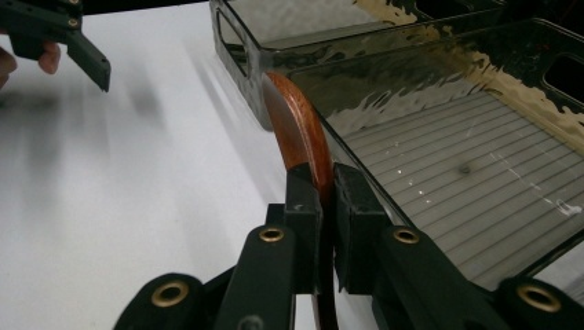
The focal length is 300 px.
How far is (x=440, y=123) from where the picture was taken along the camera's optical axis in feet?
0.921

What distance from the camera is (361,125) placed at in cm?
26.7

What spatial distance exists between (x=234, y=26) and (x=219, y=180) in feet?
0.417

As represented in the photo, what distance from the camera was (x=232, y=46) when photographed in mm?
281

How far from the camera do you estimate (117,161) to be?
23.5cm

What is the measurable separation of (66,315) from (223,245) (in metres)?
0.089

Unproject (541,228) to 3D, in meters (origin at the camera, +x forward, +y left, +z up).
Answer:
(0.208, -0.175, -0.045)

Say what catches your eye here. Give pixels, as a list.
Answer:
- reddish-brown curved wooden utensil [296, 129]

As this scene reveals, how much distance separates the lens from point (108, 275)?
0.578 ft

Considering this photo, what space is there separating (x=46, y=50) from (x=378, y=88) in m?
0.245

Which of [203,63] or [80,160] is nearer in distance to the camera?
[80,160]

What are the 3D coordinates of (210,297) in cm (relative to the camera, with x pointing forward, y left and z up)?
(6.0, 1.6, -2.7)

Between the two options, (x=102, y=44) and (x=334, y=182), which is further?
(x=102, y=44)

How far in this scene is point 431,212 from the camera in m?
0.214

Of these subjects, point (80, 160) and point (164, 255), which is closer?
point (164, 255)

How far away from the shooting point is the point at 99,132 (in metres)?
0.255

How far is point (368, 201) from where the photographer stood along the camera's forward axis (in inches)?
2.96

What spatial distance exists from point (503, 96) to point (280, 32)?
0.258 metres
